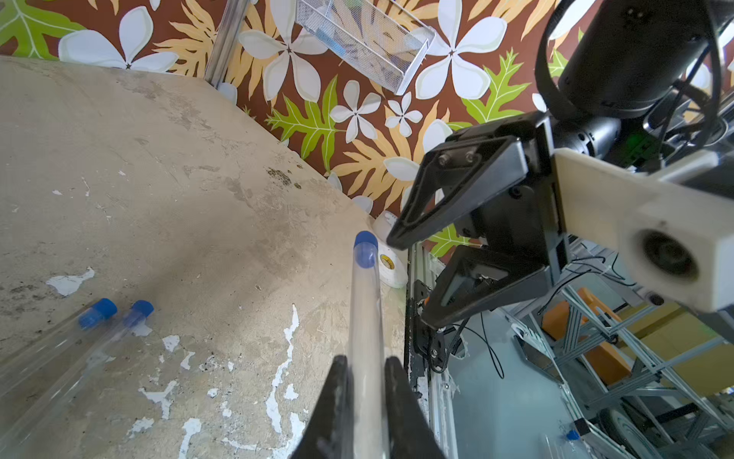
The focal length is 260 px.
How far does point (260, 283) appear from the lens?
35.3cm

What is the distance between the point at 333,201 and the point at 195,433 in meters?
0.501

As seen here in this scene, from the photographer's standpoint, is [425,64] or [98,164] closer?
[98,164]

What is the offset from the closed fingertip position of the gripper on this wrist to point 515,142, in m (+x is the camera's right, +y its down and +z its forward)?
(0.076, -0.090, 0.035)

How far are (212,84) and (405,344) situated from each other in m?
0.815

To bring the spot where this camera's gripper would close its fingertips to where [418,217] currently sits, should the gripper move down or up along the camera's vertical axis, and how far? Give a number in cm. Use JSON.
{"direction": "up", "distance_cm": 5.6}

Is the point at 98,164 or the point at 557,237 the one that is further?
the point at 98,164

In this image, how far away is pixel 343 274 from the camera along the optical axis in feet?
1.576

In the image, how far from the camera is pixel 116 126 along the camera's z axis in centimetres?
38.3

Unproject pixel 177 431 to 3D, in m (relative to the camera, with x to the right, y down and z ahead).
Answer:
(-0.152, 0.155, 0.207)

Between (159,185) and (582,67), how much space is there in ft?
1.540

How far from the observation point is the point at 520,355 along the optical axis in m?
0.710

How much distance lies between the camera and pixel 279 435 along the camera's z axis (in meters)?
0.248

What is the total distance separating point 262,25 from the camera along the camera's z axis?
0.676m

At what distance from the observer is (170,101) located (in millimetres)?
516

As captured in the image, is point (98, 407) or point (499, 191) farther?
point (98, 407)

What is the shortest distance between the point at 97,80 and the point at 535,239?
2.144ft

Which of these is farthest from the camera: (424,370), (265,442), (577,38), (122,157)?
(577,38)

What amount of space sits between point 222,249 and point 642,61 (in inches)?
16.58

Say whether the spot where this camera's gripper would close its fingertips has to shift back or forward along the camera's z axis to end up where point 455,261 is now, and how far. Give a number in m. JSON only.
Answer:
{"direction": "forward", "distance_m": 0.102}

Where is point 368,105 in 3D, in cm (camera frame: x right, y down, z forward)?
(0.9, -30.6, 69.6)

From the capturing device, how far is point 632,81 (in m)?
0.146

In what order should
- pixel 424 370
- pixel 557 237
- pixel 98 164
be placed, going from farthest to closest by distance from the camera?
pixel 424 370 > pixel 98 164 > pixel 557 237

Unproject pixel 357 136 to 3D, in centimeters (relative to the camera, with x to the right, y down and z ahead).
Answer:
(-2.2, -24.0, 73.4)

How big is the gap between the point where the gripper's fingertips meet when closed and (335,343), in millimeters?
289

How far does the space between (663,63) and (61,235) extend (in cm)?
47.5

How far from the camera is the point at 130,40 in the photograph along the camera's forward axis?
0.504 m
